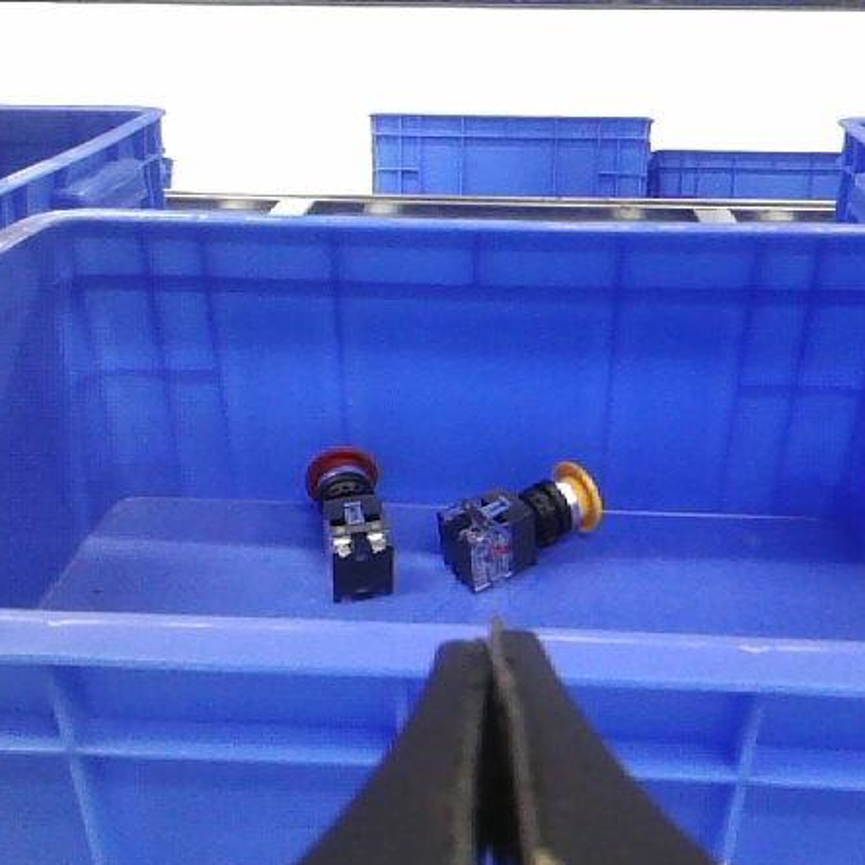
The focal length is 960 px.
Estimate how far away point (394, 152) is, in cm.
147.5
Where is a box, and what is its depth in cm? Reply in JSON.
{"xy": [682, 174], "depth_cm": 178.8}
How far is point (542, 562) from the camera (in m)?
0.49
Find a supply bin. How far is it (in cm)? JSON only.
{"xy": [98, 150], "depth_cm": 64.1}
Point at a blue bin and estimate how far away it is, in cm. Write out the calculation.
Location: (558, 156)
Edge pixels: (374, 153), (647, 158)
Apparent size = √((647 - 374)² + (158 - 153)²) = 273 px
Real size ≈ 41.8 cm
Depth = focal length × real size / apparent size = 960 × 41.8 / 273 = 147.0 cm
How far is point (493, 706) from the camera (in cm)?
9.5
